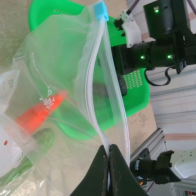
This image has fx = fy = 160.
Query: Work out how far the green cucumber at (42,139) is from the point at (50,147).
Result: Approximately 0.029 m.
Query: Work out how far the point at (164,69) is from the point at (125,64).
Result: Approximately 0.473 m.
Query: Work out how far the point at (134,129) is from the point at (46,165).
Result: Approximately 0.371 m.
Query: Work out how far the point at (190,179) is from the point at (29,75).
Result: Approximately 0.873 m.
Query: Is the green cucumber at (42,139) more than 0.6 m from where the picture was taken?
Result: no
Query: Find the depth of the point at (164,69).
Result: Its depth is about 0.747 m.
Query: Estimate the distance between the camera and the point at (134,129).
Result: Approximately 0.602 m.
